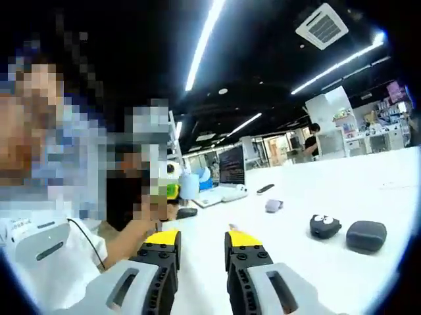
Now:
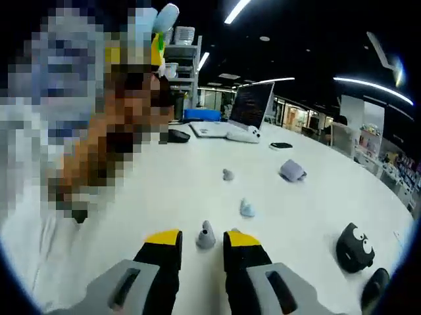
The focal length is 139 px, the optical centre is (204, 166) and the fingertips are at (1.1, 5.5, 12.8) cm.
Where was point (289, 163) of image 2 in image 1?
[269, 201]
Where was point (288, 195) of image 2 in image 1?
[274, 223]
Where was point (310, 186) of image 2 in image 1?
[287, 208]
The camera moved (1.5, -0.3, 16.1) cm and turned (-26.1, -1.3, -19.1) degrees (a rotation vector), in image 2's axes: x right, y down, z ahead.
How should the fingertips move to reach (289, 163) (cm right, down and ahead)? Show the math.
Match in image 1: (269, 201)
Lens distortion: too large to triangulate
Estimated depth ≈ 25.4 cm
Right of the camera ≈ 17.9 cm
Down from the camera ≈ -0.7 cm
Offset = (right, down, depth) - fingertips = (17.9, -0.7, 25.4) - (1.1, 5.5, 12.8) = (16.8, -6.2, 12.6) cm
Between the fingers? no
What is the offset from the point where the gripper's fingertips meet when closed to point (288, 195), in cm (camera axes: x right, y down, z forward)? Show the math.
Match in image 1: (274, 223)
Lens distortion: too large to triangulate
Estimated depth ≈ 19.8 cm
Right of the camera ≈ 14.0 cm
Down from the camera ≈ 4.9 cm
Offset = (right, down, depth) - fingertips = (14.0, 4.9, 19.8) - (1.1, 5.5, 12.8) = (12.9, -0.6, 7.0) cm
Between the fingers? no
